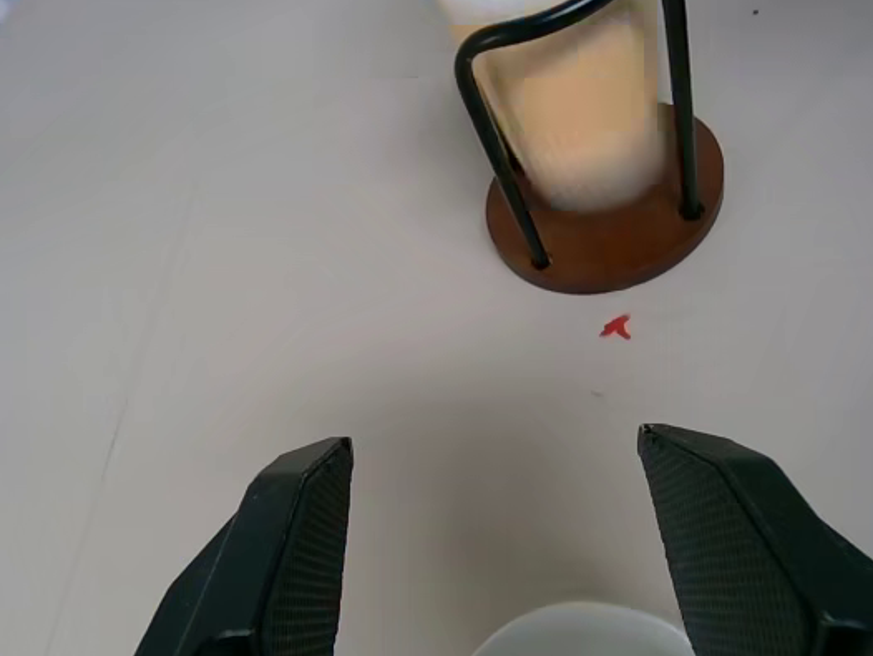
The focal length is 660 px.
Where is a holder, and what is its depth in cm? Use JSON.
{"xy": [611, 249], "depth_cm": 26.6}
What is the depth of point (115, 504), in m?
0.317
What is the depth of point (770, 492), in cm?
7.3
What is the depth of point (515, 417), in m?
0.257
